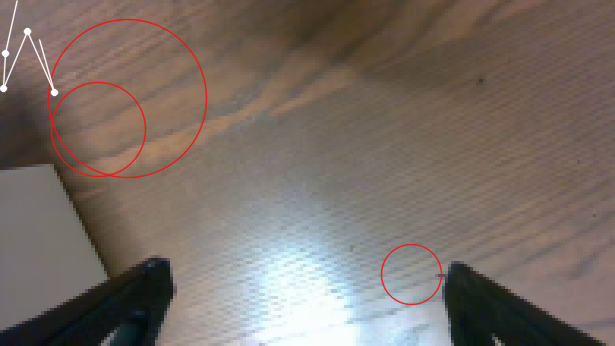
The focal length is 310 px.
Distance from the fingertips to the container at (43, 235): 210 millimetres.
